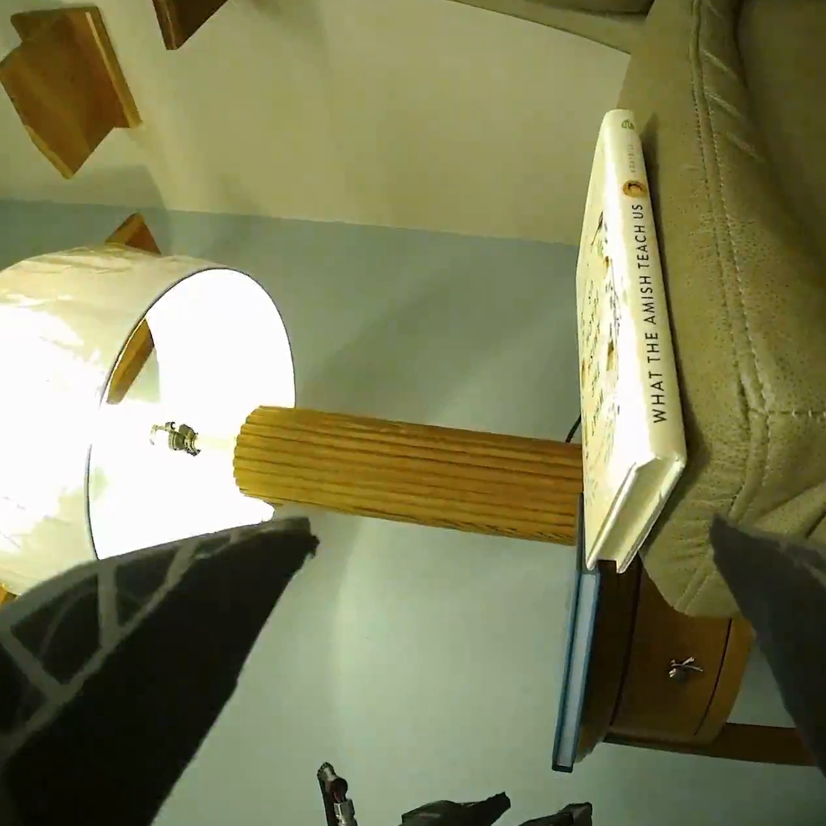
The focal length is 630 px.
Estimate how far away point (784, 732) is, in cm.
57.2
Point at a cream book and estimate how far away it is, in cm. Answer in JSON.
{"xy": [631, 395], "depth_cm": 22.4}
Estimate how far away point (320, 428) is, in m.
0.755
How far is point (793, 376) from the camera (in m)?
0.191
